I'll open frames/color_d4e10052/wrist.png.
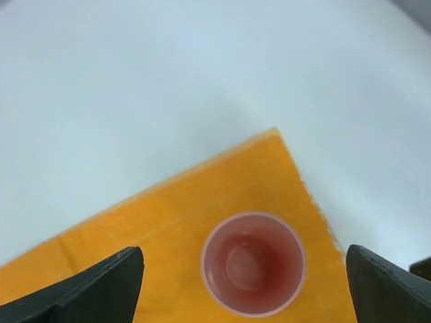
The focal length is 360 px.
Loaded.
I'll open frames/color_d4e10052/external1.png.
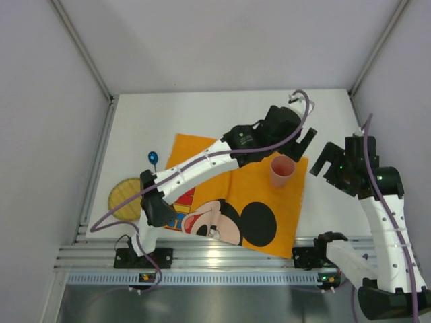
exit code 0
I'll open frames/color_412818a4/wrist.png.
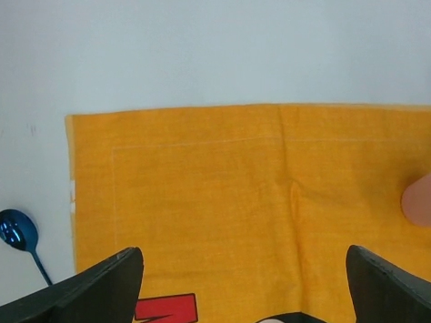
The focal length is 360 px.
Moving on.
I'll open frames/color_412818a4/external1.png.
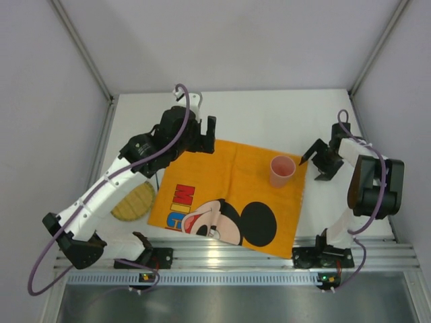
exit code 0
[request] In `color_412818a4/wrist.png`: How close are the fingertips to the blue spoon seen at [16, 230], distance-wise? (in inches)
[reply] 14.6
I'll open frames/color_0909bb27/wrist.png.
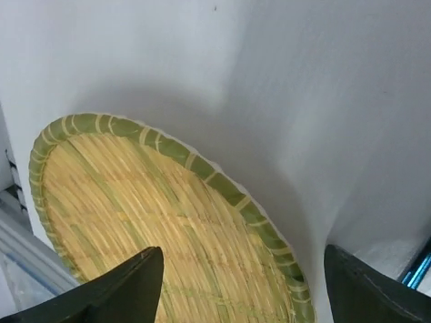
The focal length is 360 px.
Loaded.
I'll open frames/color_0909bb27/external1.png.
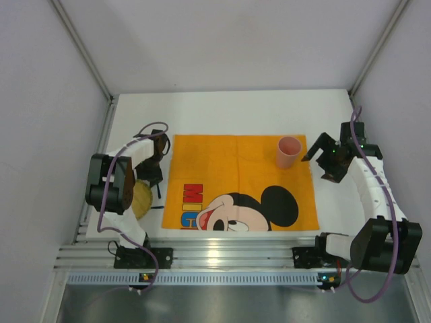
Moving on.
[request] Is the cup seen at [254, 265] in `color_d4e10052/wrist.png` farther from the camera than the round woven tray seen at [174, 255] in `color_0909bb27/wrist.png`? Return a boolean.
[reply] True
